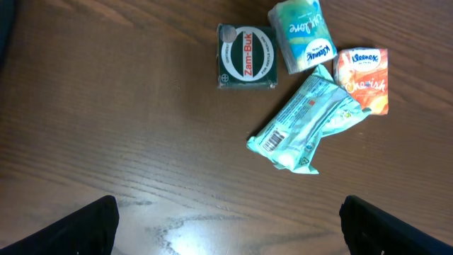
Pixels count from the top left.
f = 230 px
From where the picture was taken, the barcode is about 0.24 m away.
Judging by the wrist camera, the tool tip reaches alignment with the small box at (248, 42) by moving up.
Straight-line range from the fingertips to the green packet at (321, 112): 0.18 m.
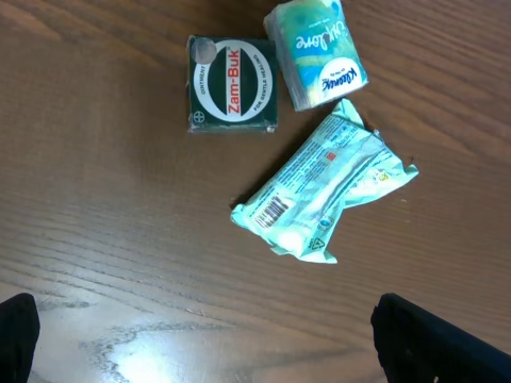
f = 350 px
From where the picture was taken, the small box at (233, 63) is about 0.24 m away.
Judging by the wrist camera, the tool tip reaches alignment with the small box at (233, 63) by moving up.
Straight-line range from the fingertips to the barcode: 0.16 m.
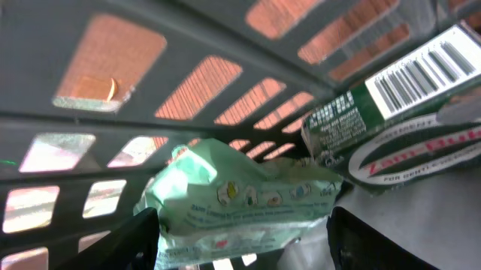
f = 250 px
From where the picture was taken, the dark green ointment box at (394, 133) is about 0.09 m away.
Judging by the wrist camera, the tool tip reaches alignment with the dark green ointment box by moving up.
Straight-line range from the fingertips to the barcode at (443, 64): 0.09 m.
